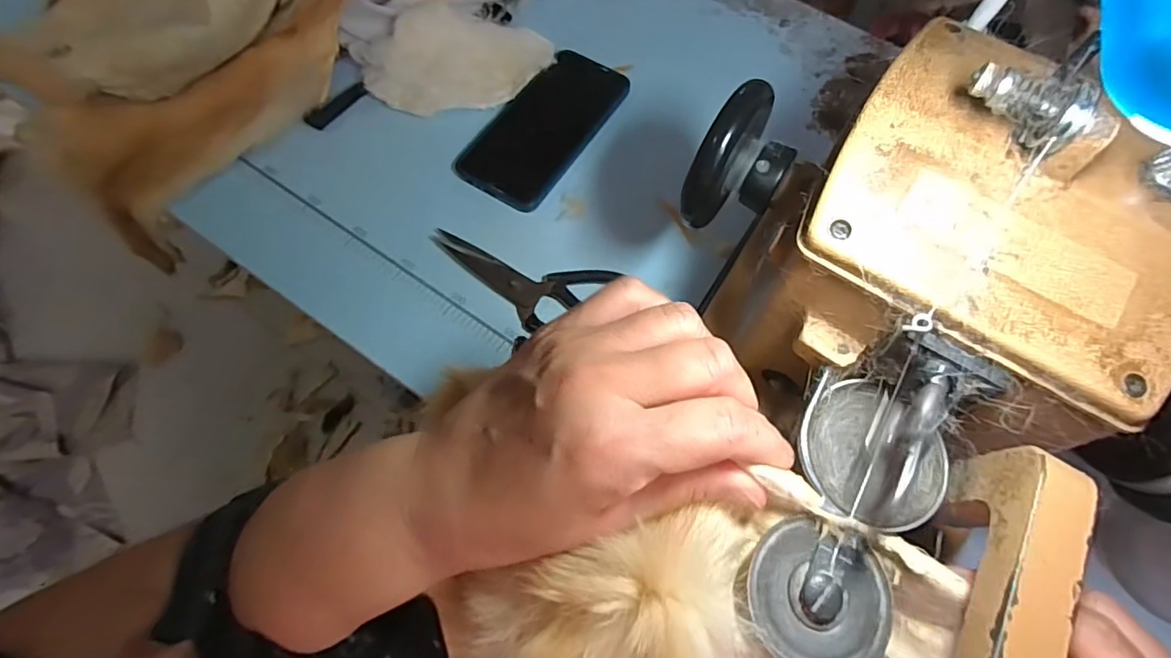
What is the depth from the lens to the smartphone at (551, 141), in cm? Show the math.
Edges: (596, 61), (488, 195)
True size across the view ≈ 14.9 cm
Size in pixels = √((596 - 488)² + (195 - 61)²) = 172 px
Focal length ≈ 560 px
Depth = focal length · true size / size in pixels = 560 · 14.9 / 172 = 48.5 cm
